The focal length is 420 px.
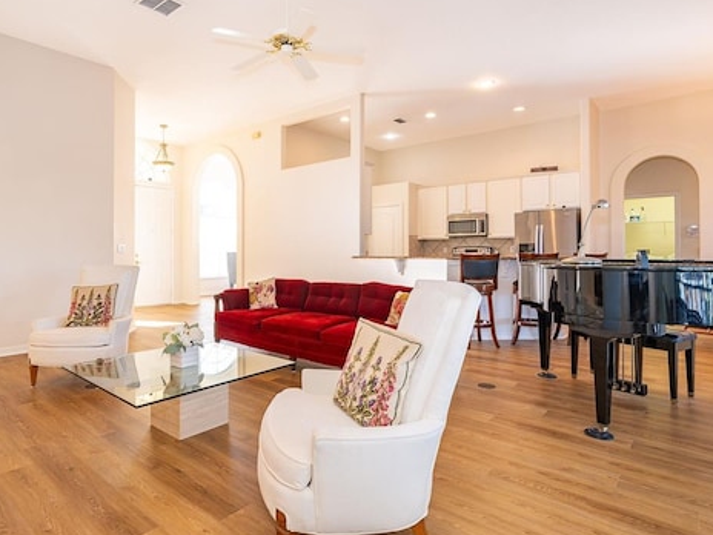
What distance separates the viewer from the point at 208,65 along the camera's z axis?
4636 mm

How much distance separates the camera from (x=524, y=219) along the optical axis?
669 centimetres

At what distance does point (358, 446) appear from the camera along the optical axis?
52.8 inches

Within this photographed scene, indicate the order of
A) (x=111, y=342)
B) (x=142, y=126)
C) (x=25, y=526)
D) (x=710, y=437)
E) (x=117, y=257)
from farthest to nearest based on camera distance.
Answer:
1. (x=142, y=126)
2. (x=117, y=257)
3. (x=111, y=342)
4. (x=710, y=437)
5. (x=25, y=526)

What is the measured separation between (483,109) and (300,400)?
5896mm

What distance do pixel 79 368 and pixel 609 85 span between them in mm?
6552

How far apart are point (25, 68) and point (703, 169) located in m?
8.51

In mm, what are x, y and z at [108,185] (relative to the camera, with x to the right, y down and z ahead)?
(-3105, -1026, 4863)

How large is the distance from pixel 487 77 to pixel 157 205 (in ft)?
20.3

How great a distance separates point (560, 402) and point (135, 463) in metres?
2.92

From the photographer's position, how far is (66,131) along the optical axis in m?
4.46

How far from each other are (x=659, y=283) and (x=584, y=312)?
0.42 meters

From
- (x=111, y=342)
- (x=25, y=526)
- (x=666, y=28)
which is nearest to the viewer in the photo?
(x=25, y=526)

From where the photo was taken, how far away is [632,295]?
8.74ft

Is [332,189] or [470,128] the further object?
[470,128]

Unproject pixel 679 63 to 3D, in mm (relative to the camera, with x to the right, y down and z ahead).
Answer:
(3616, -2313, 5068)

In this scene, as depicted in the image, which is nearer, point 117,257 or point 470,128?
point 117,257

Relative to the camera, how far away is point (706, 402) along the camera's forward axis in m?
3.43

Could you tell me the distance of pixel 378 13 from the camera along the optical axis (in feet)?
12.2

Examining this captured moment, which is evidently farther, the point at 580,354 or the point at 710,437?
the point at 580,354

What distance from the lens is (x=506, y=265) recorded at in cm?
563

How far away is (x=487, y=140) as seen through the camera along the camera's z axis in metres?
7.71

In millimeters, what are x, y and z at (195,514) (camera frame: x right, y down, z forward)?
(-698, 1059, 1759)
